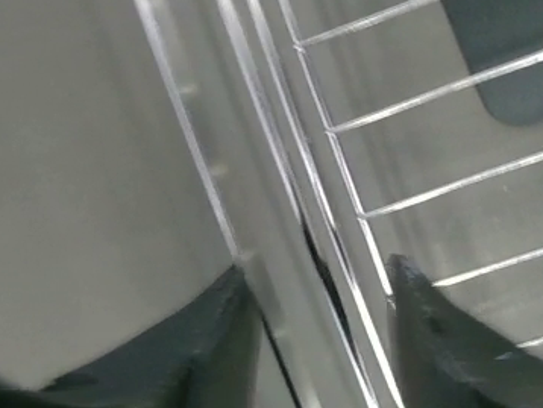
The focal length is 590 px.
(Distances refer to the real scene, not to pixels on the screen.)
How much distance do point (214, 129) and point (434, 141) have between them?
0.266 feet

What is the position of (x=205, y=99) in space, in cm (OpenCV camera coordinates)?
(-2.4, -3.9, 22.1)

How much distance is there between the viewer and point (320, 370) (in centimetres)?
23.4

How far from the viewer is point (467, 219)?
0.703 ft

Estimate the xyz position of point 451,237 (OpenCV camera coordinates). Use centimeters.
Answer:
(6.7, 1.2, 21.6)

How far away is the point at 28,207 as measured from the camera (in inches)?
9.48

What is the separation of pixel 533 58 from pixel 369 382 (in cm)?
13.6

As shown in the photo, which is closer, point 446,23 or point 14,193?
point 446,23

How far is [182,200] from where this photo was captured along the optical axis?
0.230 meters

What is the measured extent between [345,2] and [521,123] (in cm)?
7.6

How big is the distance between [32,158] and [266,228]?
95mm

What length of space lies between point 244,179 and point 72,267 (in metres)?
0.080

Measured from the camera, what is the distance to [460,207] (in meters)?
0.214

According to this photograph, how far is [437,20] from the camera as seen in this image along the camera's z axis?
7.97 inches

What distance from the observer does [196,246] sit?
233 mm

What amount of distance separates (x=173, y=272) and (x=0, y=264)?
7.2 cm

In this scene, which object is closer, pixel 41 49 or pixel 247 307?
pixel 247 307

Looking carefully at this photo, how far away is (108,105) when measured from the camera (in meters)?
0.228

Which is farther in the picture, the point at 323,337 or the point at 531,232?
the point at 323,337

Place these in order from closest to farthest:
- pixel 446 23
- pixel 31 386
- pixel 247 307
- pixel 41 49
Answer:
1. pixel 247 307
2. pixel 446 23
3. pixel 41 49
4. pixel 31 386

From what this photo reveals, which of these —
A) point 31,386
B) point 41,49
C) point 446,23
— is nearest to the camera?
point 446,23

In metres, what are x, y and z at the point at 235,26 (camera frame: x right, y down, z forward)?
(-0.013, -0.064, 0.214)

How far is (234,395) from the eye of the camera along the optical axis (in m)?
0.109
